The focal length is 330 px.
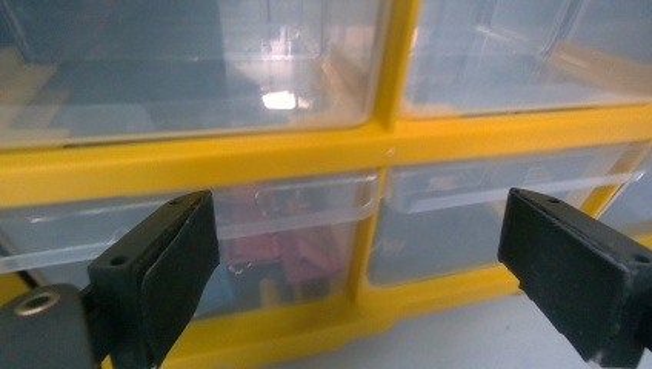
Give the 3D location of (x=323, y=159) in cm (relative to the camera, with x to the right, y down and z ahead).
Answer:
(-0.1, -0.8, 10.1)

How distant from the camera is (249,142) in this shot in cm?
9.6

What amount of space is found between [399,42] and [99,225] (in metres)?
0.100

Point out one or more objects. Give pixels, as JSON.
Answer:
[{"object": "clear drawer", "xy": [185, 69]}]

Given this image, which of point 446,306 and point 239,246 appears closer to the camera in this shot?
point 239,246

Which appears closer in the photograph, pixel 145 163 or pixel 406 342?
pixel 145 163

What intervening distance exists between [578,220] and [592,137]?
7.5 centimetres

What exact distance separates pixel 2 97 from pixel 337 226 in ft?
0.348

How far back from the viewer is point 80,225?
0.313 feet

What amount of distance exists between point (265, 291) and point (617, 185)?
0.169m

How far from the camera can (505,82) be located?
0.115 meters

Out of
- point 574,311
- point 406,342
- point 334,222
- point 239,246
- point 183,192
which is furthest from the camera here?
point 406,342

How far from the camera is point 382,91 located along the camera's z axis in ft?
0.323

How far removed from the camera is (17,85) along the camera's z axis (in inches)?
3.23

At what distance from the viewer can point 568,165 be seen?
0.429 ft

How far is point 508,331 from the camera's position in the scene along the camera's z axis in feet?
0.593

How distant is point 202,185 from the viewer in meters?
0.095

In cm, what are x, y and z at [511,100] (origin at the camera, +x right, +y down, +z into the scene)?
(6.6, -3.0, 11.9)
